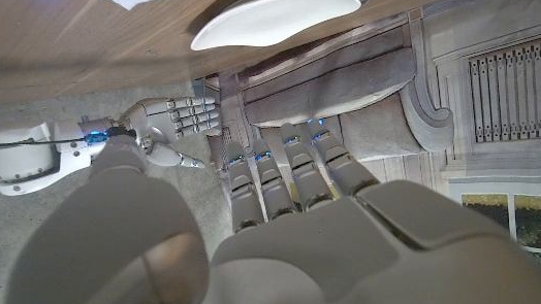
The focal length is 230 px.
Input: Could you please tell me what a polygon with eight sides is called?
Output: An octagon
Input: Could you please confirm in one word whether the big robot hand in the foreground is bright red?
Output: Grey
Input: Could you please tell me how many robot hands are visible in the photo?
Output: There are two robot hands visible.
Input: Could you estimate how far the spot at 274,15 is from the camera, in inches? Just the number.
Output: 12.2
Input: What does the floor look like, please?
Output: Plain and grey
